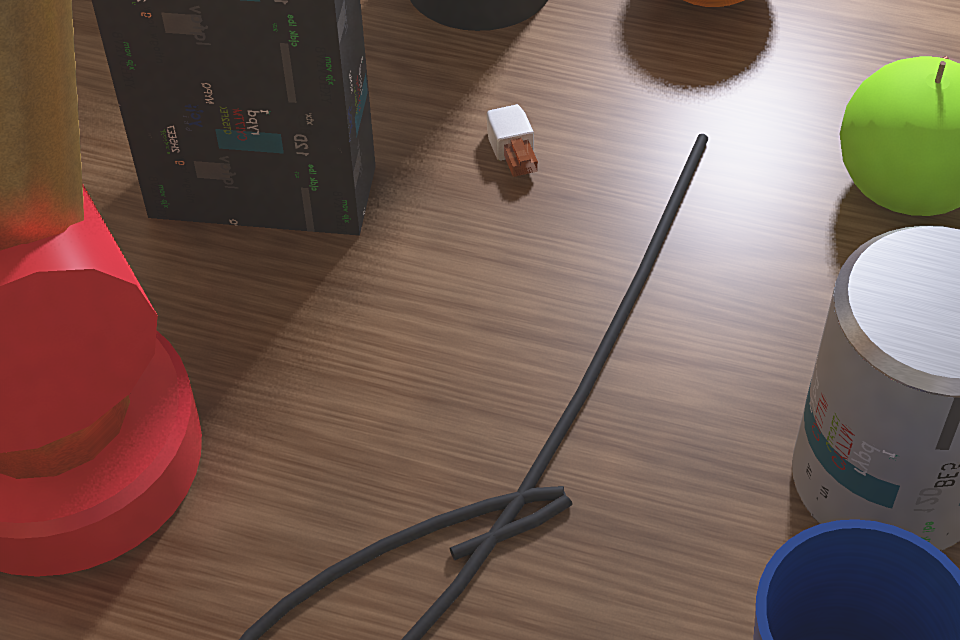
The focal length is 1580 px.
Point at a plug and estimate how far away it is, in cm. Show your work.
Pixel: (512, 139)
Edge pixels: (491, 145), (533, 136)
Apparent size = sqrt((533 - 491)^2 + (145 - 136)^2) = 43 px
True size: about 2.0 cm
Distance = focal length * true size / apparent size = 1580 * 2.0 / 43 = 73.5 cm
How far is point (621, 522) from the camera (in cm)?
60.5
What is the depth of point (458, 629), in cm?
57.7
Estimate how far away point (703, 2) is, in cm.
77.2
